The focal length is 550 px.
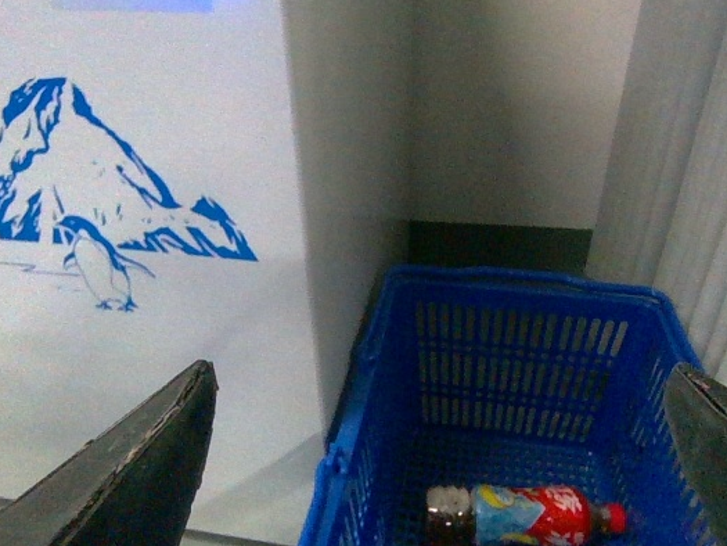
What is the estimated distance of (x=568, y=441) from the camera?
0.715 meters

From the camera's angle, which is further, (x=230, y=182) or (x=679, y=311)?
(x=679, y=311)

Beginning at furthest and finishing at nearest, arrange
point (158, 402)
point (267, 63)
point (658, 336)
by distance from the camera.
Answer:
point (658, 336), point (267, 63), point (158, 402)

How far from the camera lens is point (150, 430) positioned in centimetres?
8.1

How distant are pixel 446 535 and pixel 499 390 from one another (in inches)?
7.56

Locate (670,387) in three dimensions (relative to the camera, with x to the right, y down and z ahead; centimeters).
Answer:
(5.6, 2.1, 9.8)

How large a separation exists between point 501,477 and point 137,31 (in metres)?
0.624

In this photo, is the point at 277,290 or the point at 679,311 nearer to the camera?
the point at 277,290

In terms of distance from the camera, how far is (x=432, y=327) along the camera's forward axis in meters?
0.677

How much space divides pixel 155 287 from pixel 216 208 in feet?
0.287

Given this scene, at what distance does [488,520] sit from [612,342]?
9.39 inches

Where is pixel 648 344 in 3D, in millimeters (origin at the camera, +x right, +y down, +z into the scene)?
(294, 74, 555)

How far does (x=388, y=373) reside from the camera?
1.869 feet

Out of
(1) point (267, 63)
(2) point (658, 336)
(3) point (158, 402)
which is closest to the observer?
(3) point (158, 402)

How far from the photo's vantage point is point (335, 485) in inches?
16.84

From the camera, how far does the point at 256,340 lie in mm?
415

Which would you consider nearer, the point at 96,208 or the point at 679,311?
the point at 96,208

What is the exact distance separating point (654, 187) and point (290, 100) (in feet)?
1.823

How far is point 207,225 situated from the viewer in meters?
0.367

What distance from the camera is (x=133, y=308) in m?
0.418

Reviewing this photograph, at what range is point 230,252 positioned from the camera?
0.377 metres

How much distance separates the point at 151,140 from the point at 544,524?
21.23 inches

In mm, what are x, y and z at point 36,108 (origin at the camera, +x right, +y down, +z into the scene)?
(-199, -100, 342)
